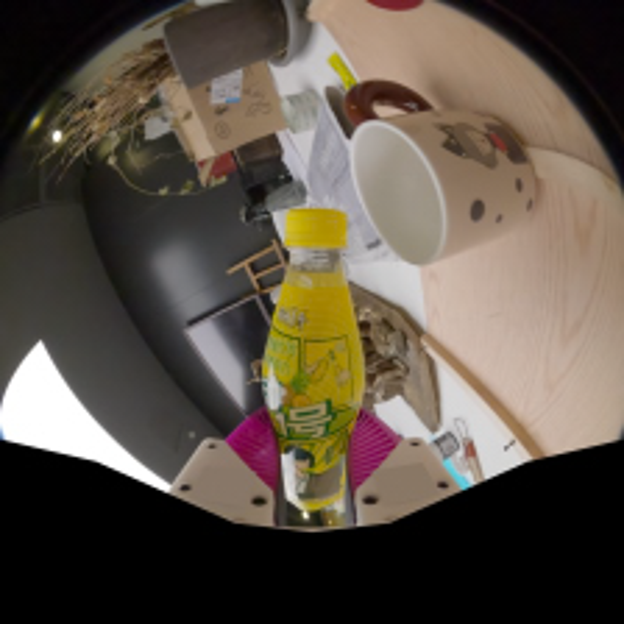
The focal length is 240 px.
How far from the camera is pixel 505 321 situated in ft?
0.598

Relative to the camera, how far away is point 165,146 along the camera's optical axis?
165.3 cm

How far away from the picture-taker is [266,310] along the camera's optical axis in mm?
2446

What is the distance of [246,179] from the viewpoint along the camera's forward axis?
1.605 meters

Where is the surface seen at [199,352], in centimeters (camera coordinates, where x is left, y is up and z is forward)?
(124.6, -45.2, 245.5)

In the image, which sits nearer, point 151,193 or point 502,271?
point 502,271

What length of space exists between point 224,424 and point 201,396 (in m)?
0.572

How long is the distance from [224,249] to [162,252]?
66.5 cm

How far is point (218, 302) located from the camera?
238.7cm

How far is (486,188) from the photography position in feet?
0.256

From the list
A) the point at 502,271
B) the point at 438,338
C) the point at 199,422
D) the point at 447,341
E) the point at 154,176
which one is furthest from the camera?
the point at 199,422

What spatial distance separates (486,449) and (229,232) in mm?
2398

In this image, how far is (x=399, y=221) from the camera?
149 millimetres

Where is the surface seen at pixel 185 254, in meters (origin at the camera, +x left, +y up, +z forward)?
(1.262, 0.559, 2.141)

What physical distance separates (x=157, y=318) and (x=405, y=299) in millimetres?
2641

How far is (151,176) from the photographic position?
1752 millimetres

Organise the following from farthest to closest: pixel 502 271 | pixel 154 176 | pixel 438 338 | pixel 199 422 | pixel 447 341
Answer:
1. pixel 199 422
2. pixel 154 176
3. pixel 438 338
4. pixel 447 341
5. pixel 502 271

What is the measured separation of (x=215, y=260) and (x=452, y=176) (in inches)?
95.48

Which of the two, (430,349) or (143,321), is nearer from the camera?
(430,349)

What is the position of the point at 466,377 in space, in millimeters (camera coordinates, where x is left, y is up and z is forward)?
(-207, -89, 271)

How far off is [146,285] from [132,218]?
2.454 ft

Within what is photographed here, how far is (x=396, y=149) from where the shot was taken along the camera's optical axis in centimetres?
12.2

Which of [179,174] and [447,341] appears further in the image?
[179,174]
